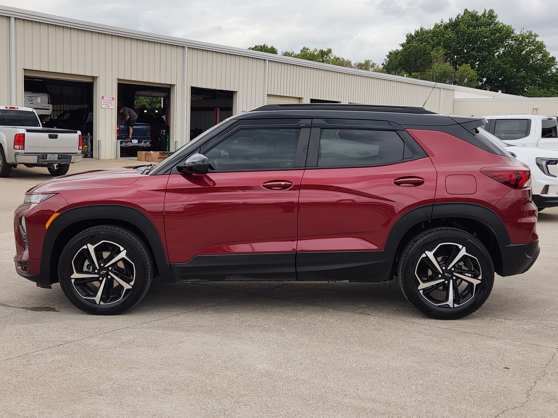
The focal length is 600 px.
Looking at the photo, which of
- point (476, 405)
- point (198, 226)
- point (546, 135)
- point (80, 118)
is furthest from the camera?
point (80, 118)

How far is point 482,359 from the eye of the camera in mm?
4062

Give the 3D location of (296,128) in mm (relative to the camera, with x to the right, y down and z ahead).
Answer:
(143, -668, 5000)

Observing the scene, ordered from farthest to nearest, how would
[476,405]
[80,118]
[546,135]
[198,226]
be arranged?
[80,118], [546,135], [198,226], [476,405]

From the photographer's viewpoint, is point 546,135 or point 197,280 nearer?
point 197,280

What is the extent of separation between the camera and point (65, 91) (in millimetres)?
33906

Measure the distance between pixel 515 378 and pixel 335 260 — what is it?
165cm

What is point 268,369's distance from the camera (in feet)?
12.6

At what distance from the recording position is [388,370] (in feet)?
12.6

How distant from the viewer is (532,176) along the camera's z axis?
10305 mm

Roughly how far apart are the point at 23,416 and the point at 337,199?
2728mm

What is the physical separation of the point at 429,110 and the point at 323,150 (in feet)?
3.81

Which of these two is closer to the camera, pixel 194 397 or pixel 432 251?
pixel 194 397

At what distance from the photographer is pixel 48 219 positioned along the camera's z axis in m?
4.87

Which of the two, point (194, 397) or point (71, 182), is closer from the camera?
point (194, 397)

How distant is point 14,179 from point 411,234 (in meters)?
14.0

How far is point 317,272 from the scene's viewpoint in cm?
489

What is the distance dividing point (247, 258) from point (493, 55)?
8025cm

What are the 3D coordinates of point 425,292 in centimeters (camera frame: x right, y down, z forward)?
(120, 68, 492)

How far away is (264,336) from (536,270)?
3.95m

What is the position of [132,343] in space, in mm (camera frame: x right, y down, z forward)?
(-1035, 954, 4281)

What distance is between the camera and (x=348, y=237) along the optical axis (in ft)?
16.0

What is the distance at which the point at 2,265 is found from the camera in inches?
271
